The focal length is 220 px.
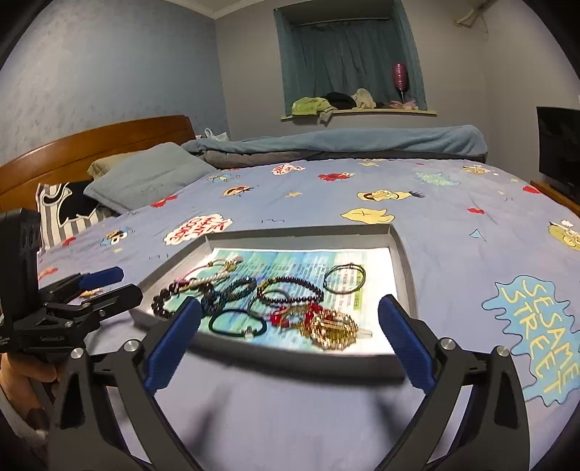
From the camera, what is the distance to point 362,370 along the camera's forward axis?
118 millimetres

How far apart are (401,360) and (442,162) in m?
0.97

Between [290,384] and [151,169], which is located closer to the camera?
[290,384]

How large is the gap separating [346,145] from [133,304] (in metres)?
1.11

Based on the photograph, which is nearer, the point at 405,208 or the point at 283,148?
the point at 405,208

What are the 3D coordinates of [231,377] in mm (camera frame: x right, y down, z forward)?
(-43, 107, 143)

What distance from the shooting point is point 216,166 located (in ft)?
4.20

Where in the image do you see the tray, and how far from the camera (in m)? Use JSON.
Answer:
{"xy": [408, 275], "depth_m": 0.172}

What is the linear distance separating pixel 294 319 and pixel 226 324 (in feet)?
0.22

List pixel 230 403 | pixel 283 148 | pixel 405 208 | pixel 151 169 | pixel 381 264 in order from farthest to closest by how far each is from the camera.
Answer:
pixel 283 148
pixel 151 169
pixel 405 208
pixel 381 264
pixel 230 403

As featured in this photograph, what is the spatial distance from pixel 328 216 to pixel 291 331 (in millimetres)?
270

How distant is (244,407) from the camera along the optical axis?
0.389ft

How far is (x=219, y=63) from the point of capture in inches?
76.06

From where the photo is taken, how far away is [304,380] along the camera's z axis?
0.13 m

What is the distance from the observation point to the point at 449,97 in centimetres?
141.4

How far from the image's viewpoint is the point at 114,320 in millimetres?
219

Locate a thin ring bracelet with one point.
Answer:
(344, 277)

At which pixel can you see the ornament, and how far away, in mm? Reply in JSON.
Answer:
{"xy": [326, 324], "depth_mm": 174}

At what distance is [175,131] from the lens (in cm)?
149.2

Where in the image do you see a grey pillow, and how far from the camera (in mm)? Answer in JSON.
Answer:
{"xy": [145, 179], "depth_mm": 866}

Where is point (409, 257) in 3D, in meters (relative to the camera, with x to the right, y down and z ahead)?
(0.148, 0.023, 0.242)
